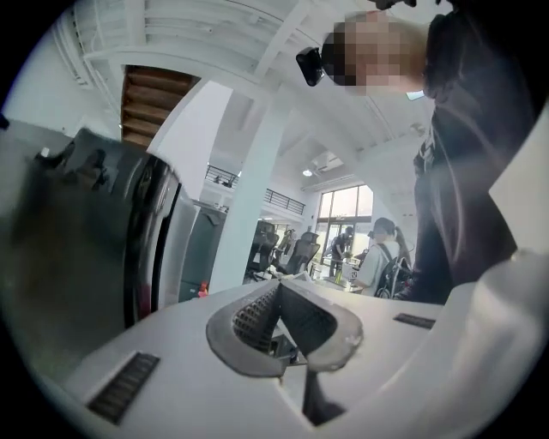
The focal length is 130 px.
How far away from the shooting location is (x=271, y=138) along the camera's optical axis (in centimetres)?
102.1

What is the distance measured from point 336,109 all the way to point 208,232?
210.1 centimetres

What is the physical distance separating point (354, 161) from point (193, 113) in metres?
2.24

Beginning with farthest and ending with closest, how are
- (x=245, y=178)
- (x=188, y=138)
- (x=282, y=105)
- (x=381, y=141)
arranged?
(x=381, y=141)
(x=188, y=138)
(x=282, y=105)
(x=245, y=178)

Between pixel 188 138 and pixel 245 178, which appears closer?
pixel 245 178

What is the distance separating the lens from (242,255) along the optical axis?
3.003 ft

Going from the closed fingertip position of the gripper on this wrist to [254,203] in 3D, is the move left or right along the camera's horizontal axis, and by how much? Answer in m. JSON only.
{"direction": "left", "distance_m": 0.179}

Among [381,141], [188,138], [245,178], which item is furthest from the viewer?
[381,141]

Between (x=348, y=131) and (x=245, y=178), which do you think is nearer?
(x=245, y=178)

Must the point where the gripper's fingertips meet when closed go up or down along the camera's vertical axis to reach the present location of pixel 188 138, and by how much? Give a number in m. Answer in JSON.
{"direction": "up", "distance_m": 0.995}

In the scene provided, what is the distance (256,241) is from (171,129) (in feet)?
5.79

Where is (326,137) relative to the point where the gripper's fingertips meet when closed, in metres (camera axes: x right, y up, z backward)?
(0.649, 1.105, -1.415)

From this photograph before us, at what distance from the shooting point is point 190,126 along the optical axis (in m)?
1.15

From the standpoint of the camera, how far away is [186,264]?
1065mm

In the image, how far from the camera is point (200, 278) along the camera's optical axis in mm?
1115

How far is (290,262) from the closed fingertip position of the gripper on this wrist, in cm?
205.6

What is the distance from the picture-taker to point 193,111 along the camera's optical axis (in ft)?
3.25

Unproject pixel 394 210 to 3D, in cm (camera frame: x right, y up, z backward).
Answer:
(315.6, 14.5, -280.8)

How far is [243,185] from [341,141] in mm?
1559

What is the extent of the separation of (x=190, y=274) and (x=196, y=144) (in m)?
1.80

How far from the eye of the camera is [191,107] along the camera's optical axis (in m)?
0.92

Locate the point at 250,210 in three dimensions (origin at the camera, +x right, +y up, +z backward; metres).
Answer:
(-0.194, 0.040, -0.941)

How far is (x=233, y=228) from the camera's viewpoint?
88.7cm

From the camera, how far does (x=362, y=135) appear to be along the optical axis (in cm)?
151.0

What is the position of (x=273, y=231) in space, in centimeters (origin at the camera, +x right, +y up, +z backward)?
(-6.4, -23.6, -198.9)

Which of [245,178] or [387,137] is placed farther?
[387,137]

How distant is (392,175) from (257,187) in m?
2.59
